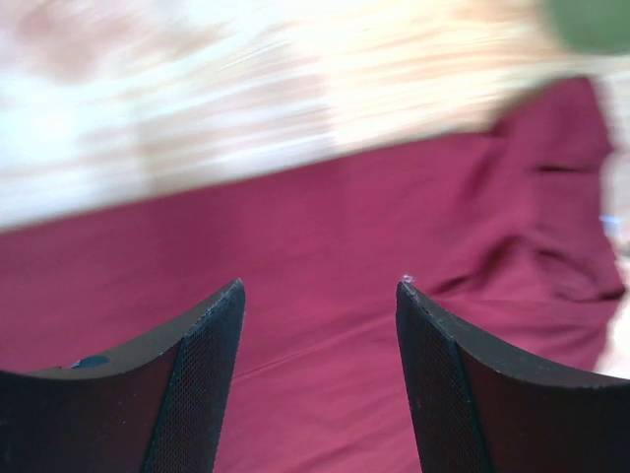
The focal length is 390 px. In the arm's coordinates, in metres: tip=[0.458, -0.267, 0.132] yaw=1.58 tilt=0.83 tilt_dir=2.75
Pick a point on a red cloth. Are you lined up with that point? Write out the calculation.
Red cloth: at (484, 216)
Where the gripper would land, going straight down: (252, 251)
Offset right in the picture ~ 0.179 m
Offset up in the picture ~ 0.021 m
Picture right, in the arm's axes = (cos(yaw), sin(yaw)) = (cos(1.58), sin(1.58)) = (-0.009, 1.000)
Picture up, in the arm's axes = (-sin(yaw), cos(yaw)) = (-1.000, -0.009)
Move = offset right * picture right + offset up * picture up = 0.179 * (-0.009, 1.000) + 0.021 * (-1.000, -0.009) = (-0.023, 0.179) m
New position = tip + move = (0.458, -0.267) + (-0.023, 0.179) = (0.435, -0.088) m
Length of the move = sqrt((-0.023)**2 + 0.179**2) = 0.180 m
Lined up (within 0.02 m)? 0.180 >= 0.02, so no
